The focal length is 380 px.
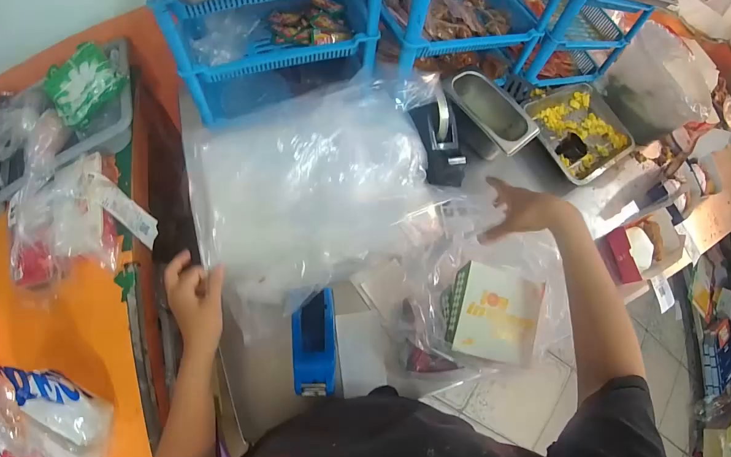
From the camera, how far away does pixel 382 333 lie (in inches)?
21.69

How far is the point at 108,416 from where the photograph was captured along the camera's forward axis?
0.43 metres

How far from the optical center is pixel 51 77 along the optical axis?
1.692ft

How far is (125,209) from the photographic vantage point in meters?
0.56

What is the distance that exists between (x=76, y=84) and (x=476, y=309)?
755mm

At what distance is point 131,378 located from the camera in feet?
1.58

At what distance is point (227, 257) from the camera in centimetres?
55.3

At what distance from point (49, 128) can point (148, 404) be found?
53.4cm

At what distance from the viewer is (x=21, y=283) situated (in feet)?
1.49

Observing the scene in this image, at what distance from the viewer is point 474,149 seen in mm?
635

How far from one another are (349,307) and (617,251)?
0.53m

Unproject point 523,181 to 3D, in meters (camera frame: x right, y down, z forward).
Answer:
(0.315, -0.095, 0.699)

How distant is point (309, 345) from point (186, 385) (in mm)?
177

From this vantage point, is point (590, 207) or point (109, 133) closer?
point (109, 133)

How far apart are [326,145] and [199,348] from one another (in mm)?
335

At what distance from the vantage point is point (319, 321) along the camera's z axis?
50.8cm

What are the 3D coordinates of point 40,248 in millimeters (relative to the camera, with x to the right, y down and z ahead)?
(-531, 22, 451)

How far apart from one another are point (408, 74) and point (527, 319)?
1.323ft

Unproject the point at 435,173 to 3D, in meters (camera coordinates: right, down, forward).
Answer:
(0.118, -0.090, 0.617)
